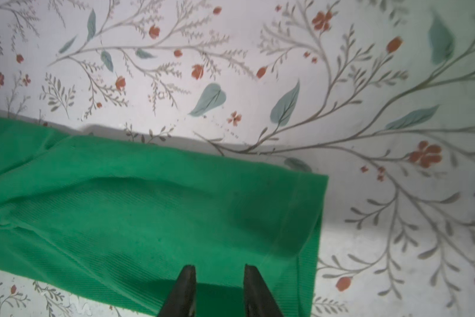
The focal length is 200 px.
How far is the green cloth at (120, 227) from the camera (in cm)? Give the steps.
Physical size ≈ 13.9 cm
Endpoints: (106, 303), (136, 143)
Size in the image = √((136 - 106)² + (303 - 143)²) = 163 px
Distance from the camera = focal length × physical size / size in the image = 200 × 13.9 / 163 = 17.1 cm
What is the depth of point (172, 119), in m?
0.171
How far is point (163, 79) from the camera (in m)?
0.173
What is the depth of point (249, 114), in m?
0.153
